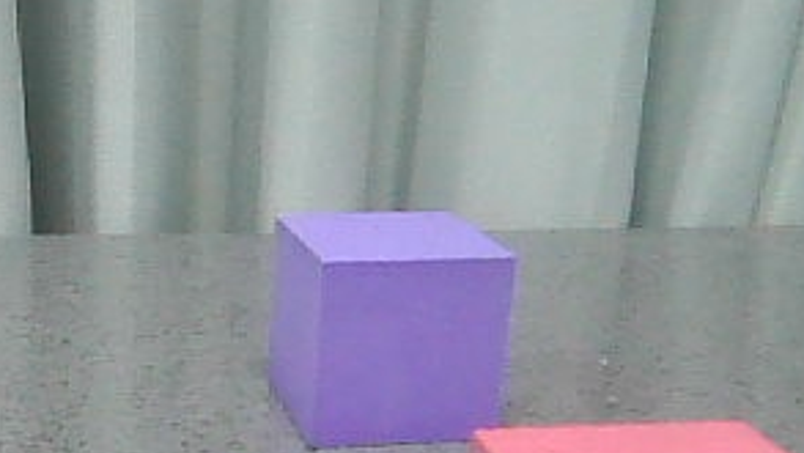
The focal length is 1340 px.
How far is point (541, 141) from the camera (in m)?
0.68
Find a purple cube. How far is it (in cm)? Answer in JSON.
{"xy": [388, 322], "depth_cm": 40.1}
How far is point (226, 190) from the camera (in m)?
0.70
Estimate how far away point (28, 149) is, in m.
0.66
